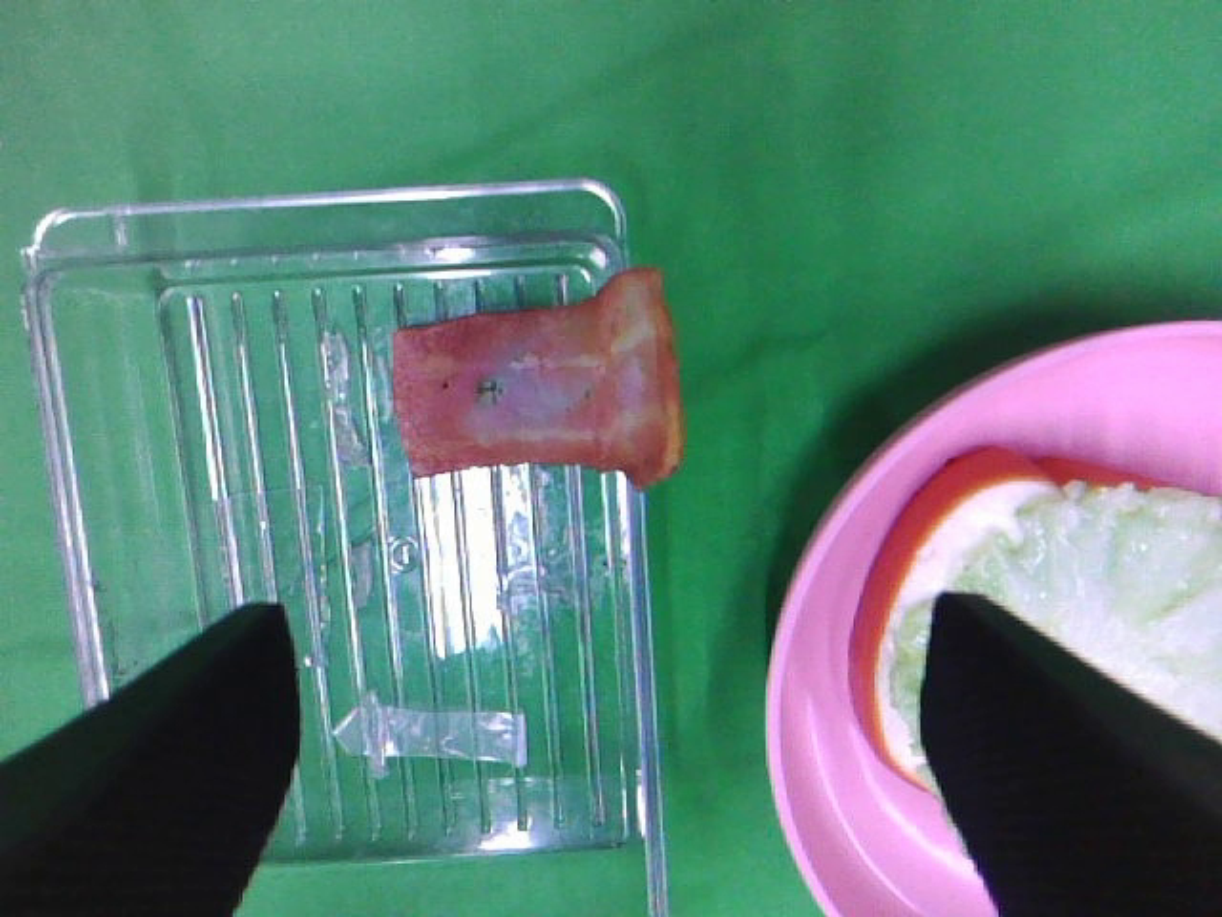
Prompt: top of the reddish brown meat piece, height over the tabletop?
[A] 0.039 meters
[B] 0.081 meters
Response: [B] 0.081 meters

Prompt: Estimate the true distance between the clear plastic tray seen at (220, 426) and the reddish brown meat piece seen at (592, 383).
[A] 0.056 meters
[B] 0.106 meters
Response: [B] 0.106 meters

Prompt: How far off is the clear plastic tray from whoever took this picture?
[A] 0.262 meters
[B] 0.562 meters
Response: [A] 0.262 meters

